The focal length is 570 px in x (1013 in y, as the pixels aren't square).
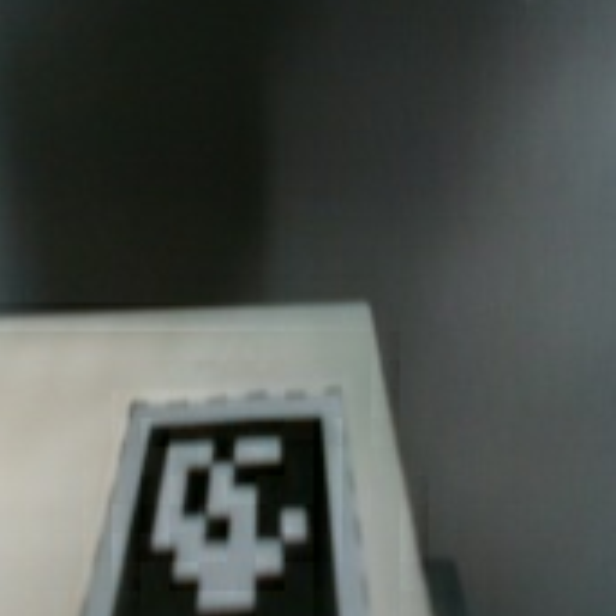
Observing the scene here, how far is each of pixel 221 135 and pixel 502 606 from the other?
9.7 centimetres

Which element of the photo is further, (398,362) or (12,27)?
(398,362)

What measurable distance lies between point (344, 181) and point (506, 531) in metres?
0.066

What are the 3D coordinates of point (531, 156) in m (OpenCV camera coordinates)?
(0.044, -0.017, 0.113)

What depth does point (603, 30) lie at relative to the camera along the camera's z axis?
0.350 ft

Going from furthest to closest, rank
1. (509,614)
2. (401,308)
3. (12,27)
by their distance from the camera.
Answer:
(509,614)
(401,308)
(12,27)

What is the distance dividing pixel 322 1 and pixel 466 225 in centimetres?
3.9

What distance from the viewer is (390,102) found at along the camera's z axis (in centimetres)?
10.8

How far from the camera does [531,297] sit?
122 millimetres

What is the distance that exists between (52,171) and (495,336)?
0.092 m

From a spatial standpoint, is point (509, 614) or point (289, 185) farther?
point (509, 614)

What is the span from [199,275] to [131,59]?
0.089 feet

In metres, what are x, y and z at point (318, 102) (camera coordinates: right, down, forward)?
(0.002, -0.022, 0.107)

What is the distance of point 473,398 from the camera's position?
128 millimetres

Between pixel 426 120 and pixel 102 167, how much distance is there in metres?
0.062

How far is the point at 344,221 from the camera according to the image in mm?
114

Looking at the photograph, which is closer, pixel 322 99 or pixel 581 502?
pixel 322 99

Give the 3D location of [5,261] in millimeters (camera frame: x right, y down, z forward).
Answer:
(-61, -5, 112)

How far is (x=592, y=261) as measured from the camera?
12.0cm

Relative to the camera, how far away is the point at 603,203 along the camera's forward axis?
4.58 inches

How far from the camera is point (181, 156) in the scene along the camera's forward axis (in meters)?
0.109

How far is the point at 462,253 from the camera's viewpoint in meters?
0.118

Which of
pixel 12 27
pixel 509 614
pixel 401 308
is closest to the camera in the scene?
pixel 12 27
